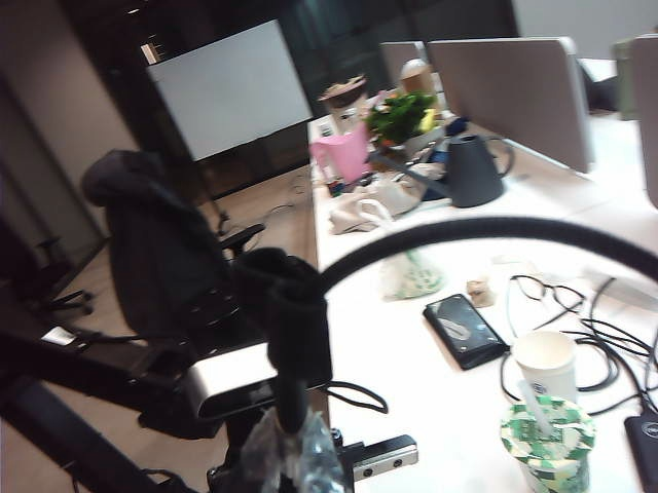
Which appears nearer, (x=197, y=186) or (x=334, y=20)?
(x=334, y=20)

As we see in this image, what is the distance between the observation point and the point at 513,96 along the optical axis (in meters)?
1.38

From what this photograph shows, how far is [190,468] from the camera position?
1.88 metres

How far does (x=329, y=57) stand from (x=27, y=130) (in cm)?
305.0

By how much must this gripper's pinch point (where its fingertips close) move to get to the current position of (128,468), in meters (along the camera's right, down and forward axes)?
(-0.217, 0.207, 0.416)

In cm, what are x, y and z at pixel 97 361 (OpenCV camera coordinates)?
(-19.8, 9.7, 39.1)

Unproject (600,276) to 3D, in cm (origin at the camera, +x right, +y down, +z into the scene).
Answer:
(42.2, 5.1, 74.6)

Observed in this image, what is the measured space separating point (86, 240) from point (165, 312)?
3.95 m

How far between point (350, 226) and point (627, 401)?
90.3cm

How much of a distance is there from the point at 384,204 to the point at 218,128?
3026mm

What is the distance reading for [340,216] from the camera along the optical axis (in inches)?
55.18

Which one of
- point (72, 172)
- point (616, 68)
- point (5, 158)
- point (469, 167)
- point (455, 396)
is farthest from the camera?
point (72, 172)

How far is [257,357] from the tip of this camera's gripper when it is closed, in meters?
0.17

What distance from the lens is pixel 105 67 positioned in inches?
176.42

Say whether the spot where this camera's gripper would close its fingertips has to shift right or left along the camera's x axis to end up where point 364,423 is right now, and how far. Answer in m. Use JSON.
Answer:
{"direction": "right", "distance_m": 0.053}

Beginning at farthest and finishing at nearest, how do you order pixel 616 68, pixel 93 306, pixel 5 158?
pixel 5 158
pixel 93 306
pixel 616 68

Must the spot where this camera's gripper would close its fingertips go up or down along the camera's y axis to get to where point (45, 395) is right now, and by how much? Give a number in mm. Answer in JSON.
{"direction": "down", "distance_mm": 117}

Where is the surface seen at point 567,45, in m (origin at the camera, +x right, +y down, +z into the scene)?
(0.496, -0.426, 1.004)

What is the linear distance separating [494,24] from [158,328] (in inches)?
160.77

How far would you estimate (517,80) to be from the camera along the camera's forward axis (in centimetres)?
130.9

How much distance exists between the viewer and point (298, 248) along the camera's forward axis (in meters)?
3.37

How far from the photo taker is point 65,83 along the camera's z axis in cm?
453.2

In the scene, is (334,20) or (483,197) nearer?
(483,197)

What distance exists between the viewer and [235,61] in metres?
3.85

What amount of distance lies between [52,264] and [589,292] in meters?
4.32

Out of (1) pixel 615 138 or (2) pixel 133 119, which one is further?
(2) pixel 133 119

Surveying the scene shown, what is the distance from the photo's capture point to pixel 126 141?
4773 mm
